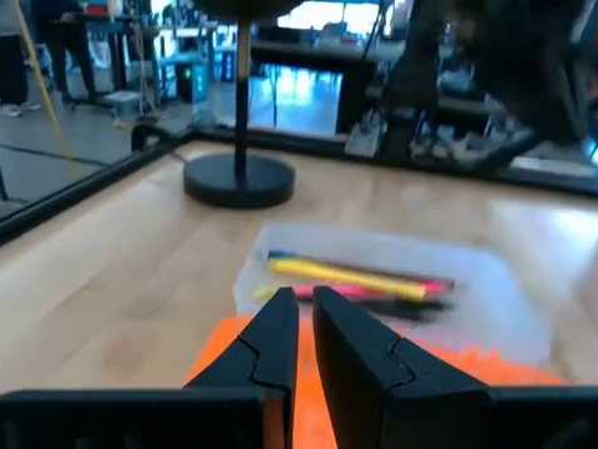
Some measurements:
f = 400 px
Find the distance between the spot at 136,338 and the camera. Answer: 28.8 cm
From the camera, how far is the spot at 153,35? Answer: 395.8 cm
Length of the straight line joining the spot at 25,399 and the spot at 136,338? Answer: 28.2 cm
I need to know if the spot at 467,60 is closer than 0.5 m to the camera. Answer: yep
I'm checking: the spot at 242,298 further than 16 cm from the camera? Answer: yep
